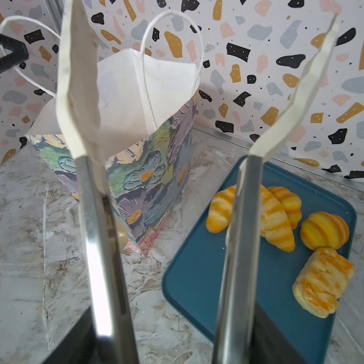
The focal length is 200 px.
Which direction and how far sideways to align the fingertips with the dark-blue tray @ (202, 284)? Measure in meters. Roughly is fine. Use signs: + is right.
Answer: 0.05
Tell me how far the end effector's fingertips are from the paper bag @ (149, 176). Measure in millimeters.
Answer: 176
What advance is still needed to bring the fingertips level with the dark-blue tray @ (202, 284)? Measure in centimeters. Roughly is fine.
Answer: 19
